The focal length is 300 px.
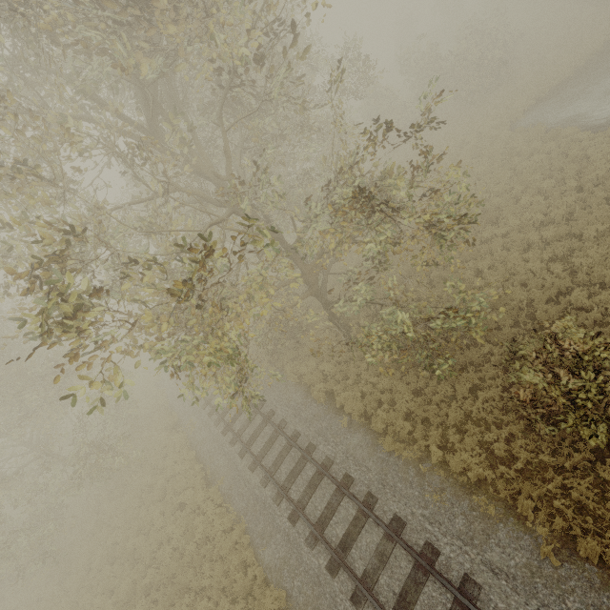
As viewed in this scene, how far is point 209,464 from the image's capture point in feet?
49.5

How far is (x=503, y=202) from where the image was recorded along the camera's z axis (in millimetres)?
15539

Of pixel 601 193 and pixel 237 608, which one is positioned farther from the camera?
pixel 601 193

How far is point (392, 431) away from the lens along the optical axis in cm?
1128

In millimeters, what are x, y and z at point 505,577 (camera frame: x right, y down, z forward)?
(4702, 6378, 7148)

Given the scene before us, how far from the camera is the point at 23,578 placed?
1509 cm

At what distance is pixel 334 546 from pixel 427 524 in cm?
301

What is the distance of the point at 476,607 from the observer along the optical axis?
6.97 meters

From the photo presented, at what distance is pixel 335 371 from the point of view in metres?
14.7

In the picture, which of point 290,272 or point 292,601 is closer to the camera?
point 290,272

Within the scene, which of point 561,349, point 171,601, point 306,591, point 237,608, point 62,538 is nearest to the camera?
point 561,349

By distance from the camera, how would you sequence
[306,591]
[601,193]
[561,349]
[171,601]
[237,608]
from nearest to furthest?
[561,349] < [306,591] < [237,608] < [171,601] < [601,193]

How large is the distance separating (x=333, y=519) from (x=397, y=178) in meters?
10.6

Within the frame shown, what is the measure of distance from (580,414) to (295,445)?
9182 mm

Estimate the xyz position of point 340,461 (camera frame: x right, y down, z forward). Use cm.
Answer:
(130, 572, 1113)

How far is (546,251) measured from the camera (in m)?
12.5

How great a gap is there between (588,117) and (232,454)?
25932 mm

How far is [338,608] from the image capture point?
27.8 ft

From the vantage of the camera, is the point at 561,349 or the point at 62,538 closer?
the point at 561,349

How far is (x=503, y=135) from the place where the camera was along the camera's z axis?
1936cm

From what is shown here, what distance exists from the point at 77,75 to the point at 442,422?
1432 cm
